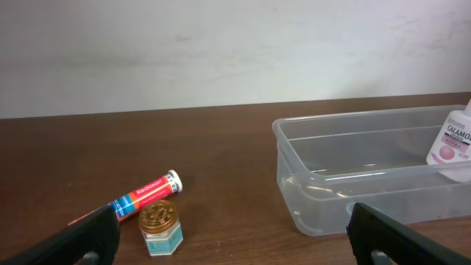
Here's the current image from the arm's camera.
If the gripper is at the image centre, which way, left or right, must it move in the image to get away from the tube at column 143, row 196? Answer: Right
Zoomed in at the top of this image and scrolling down, which of the tube at column 143, row 196 or the bottle at column 455, row 140 comes into view first? Answer: The bottle
Suppose a detector swapped the horizontal pixel positions of the tube at column 143, row 196 and the bottle at column 455, row 140, with x growing rightward. Would the x-value it gives the tube at column 143, row 196 be too small or too large? Answer: Too large
If the centre marker had to be moved to sit on the bottle at column 455, row 140, should the marker go right or left? Answer: Right
